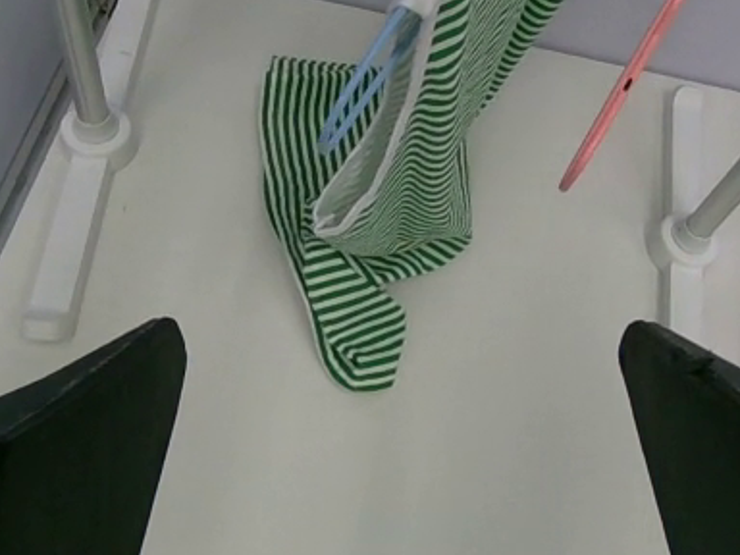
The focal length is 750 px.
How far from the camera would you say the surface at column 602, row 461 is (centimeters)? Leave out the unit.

58

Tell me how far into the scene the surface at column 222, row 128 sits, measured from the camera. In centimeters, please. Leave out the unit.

67

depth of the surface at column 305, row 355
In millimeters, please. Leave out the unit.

588

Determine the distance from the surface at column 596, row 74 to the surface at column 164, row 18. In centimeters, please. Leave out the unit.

43

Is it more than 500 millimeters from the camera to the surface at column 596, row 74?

yes

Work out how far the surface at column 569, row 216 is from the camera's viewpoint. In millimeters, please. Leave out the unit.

673

